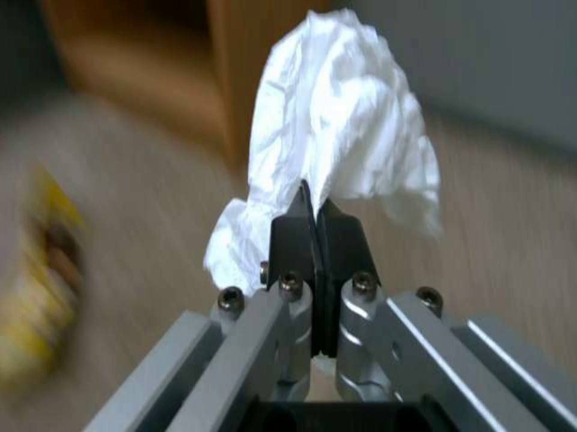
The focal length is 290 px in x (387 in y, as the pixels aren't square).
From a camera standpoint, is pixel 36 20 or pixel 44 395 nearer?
pixel 44 395

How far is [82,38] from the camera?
20.35 inches

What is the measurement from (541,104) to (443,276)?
25.2cm

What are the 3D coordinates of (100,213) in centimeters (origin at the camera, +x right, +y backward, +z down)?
(-25.2, -38.5, -0.4)

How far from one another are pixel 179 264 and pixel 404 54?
41.9 centimetres

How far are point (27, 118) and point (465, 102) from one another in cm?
72.0

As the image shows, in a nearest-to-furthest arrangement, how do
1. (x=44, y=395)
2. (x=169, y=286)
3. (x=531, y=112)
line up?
(x=44, y=395), (x=169, y=286), (x=531, y=112)

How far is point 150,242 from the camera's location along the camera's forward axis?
367mm

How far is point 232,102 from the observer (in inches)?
13.75

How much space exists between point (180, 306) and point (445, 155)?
0.427 meters

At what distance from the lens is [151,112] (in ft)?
1.476

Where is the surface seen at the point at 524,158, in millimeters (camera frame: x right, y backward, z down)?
(378, -470, -73)

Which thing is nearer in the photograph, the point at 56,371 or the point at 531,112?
the point at 56,371

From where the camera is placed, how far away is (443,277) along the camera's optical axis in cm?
34.7

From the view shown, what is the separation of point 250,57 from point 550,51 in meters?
0.386

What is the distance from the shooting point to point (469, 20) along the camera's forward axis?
0.407 m

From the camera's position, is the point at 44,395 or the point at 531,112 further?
the point at 531,112

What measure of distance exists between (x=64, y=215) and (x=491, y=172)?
0.600 metres

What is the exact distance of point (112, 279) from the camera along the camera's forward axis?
333 millimetres

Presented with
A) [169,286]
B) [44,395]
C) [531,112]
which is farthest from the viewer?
[531,112]

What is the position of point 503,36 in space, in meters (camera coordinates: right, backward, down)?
(0.288, -0.393, -0.185)

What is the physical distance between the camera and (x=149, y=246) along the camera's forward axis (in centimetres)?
36.5

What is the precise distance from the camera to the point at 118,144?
0.456 metres
